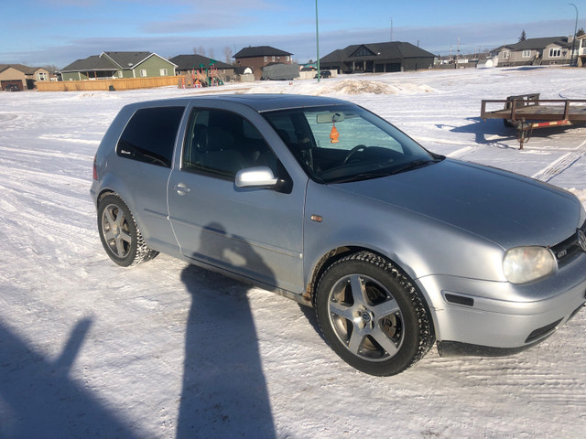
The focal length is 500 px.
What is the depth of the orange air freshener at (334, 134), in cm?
442.2
